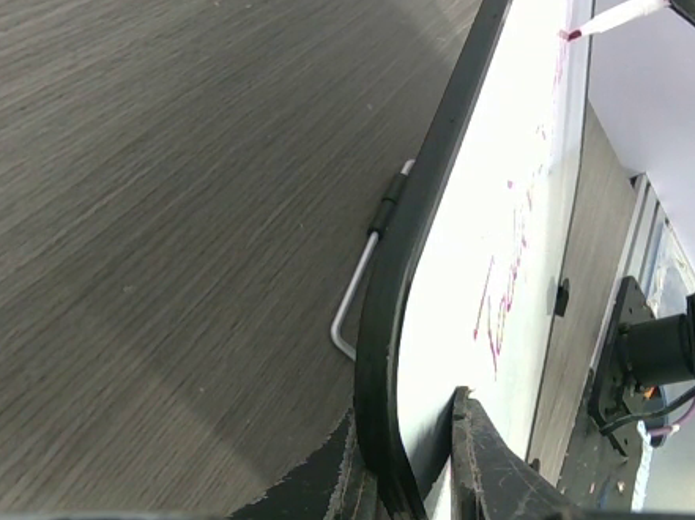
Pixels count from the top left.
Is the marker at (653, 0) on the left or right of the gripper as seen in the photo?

Right

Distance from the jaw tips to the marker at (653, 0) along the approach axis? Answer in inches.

8.3 inches

